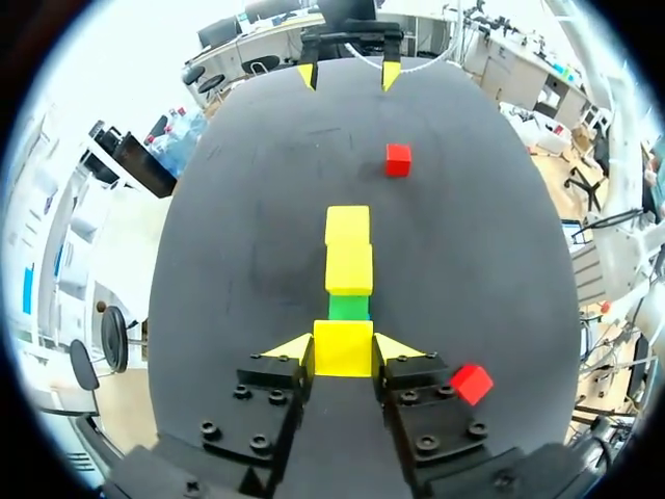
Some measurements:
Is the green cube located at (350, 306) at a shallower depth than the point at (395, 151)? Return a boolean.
true
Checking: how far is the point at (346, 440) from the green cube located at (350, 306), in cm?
16.0
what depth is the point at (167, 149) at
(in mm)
1118
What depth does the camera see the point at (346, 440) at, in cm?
17.1
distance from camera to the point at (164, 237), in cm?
29.0
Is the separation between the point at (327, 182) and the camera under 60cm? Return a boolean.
true
